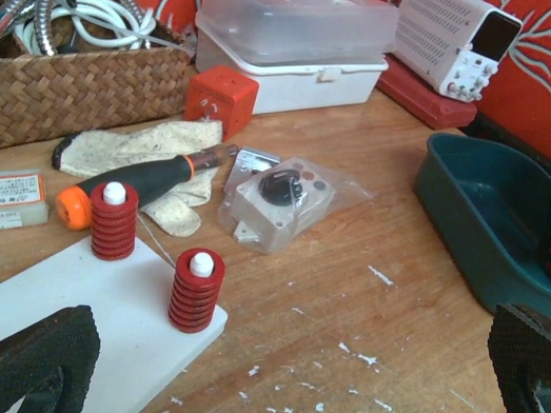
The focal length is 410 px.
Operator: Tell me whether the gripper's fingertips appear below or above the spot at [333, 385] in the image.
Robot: above
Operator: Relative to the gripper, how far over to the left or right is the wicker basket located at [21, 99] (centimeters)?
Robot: left 23.0 centimeters
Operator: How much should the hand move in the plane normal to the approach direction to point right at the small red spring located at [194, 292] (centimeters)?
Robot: left 5.8 centimeters and down 9.3 centimeters
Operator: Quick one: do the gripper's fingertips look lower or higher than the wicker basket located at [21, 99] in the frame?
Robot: lower
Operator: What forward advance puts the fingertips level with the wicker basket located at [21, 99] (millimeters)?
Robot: 265 millimeters
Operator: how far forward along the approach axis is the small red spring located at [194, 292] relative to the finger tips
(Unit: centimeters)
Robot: 11.9 centimeters
